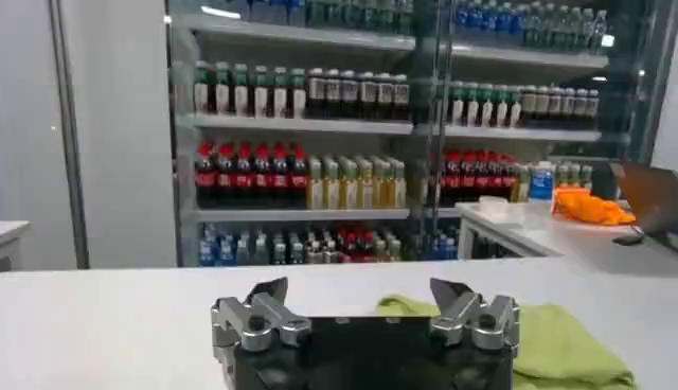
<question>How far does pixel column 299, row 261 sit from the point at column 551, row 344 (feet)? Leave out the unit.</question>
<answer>3.6</answer>
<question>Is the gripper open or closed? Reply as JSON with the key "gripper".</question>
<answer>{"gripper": "open"}</answer>
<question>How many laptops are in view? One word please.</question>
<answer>One</answer>
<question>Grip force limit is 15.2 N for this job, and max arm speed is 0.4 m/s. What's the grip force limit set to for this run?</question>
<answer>15.2 N</answer>
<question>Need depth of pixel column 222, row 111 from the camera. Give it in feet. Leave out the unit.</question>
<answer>4.4</answer>
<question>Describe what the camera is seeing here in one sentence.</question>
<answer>A black and silver gripper faces a white counter with a yellow-green cloth on it, with glass-fronted shelves of bottled drinks in the background and a laptop and an orange item on another white surface at right.</answer>
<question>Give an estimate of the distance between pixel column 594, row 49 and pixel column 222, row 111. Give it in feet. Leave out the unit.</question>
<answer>5.7</answer>
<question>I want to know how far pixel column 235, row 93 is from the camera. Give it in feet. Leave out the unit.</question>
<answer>4.3</answer>
